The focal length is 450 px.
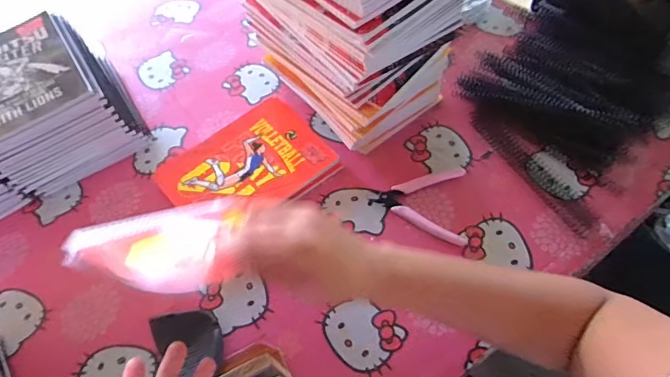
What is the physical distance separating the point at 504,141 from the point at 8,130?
1.992ft

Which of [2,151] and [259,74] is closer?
[2,151]

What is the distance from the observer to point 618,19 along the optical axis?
2.042ft

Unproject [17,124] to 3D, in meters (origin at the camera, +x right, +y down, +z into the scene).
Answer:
(-0.369, -0.074, 0.520)

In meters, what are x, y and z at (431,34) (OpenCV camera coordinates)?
(0.102, -0.163, 0.474)

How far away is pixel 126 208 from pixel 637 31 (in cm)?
73.6

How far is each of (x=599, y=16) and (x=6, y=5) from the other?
1070 millimetres

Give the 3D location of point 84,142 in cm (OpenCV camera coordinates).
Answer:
(-32.3, -5.9, 57.5)

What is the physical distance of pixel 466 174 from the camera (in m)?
0.569

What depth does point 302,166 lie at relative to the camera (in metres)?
0.577

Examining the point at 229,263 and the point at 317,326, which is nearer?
the point at 229,263

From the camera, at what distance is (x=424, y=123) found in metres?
0.619

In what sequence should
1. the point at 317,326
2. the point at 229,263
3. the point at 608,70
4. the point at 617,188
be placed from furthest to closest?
the point at 608,70 → the point at 617,188 → the point at 317,326 → the point at 229,263

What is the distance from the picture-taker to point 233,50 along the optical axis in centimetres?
72.3

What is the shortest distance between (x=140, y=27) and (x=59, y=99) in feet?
0.982

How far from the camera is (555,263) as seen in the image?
503 millimetres

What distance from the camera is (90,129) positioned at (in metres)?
0.567

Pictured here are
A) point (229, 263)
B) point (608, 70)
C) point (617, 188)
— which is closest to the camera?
point (229, 263)

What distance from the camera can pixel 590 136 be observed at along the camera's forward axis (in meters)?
0.555

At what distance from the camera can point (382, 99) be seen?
0.489 m

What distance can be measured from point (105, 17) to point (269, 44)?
0.428 m

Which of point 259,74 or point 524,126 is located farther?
point 259,74

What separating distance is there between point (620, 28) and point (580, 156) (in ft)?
0.707
